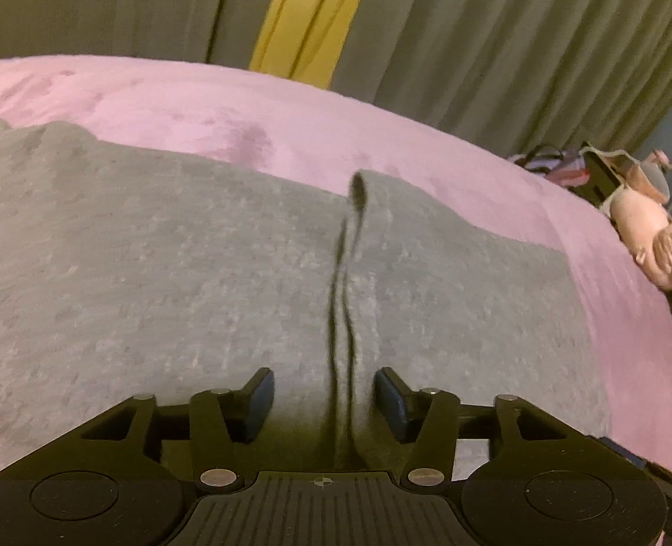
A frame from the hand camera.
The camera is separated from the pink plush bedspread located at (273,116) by 34 cm.
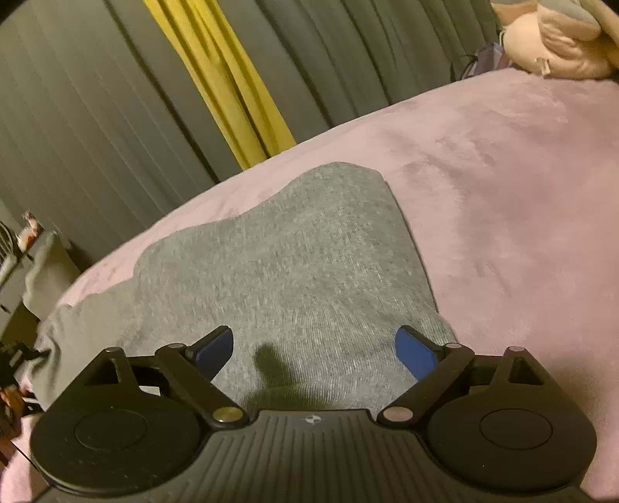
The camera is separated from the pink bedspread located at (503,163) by 24 cm.
